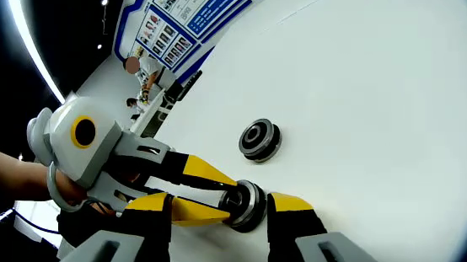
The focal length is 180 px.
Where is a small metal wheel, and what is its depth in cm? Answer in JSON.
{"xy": [260, 142], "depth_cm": 15.8}
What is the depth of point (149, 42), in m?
3.233
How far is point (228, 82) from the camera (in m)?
0.400
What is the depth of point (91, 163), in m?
0.123
